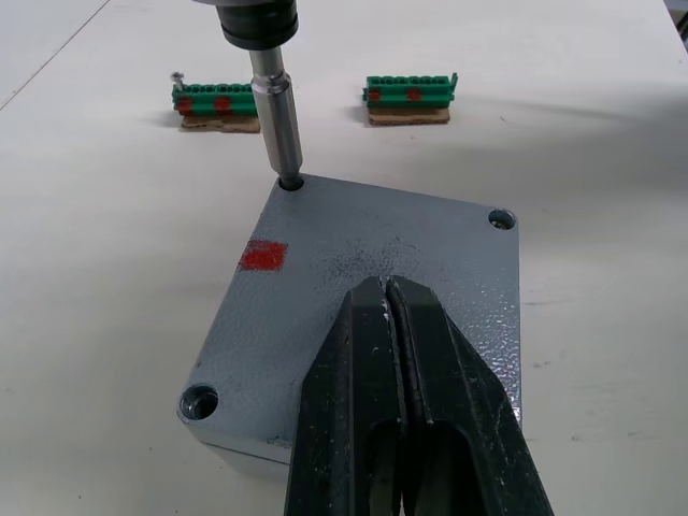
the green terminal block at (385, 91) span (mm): 46
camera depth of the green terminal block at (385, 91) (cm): 21
